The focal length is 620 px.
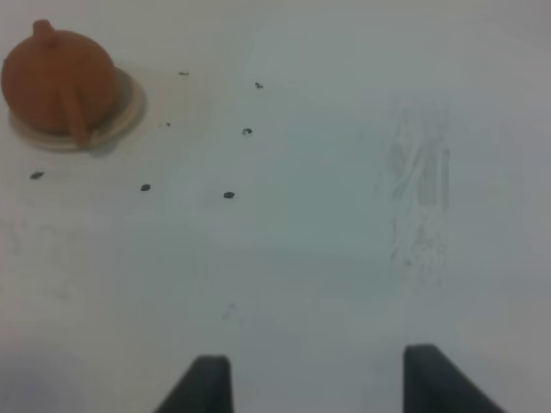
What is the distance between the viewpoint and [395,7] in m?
0.641

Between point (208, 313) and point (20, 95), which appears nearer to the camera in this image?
point (208, 313)

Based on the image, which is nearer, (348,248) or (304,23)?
(348,248)

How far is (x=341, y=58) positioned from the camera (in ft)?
1.929

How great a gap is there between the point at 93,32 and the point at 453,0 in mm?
365

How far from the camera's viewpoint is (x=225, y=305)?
1.353ft

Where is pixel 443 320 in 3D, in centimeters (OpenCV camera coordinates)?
(10.7, 7.2, 39.6)

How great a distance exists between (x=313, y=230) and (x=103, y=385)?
0.175 meters

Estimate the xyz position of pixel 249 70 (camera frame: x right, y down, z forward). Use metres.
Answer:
(-0.024, -0.126, 0.583)

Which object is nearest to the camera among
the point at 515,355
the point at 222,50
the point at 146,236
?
the point at 515,355

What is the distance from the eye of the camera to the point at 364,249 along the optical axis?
1.434 feet

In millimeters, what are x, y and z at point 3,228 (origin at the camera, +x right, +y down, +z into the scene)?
(-200, 17, 468)

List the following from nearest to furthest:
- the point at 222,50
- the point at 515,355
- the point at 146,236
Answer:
the point at 515,355, the point at 146,236, the point at 222,50

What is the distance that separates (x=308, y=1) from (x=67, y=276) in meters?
0.386

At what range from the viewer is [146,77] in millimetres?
583

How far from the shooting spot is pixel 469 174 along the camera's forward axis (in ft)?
1.573

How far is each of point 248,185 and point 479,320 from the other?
196 mm

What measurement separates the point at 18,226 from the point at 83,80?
0.121 m

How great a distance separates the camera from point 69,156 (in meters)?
0.517

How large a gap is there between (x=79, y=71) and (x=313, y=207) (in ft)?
0.681

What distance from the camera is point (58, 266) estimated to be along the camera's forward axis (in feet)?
1.452

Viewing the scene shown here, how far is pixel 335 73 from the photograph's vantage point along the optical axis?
574 millimetres

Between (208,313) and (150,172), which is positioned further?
(150,172)
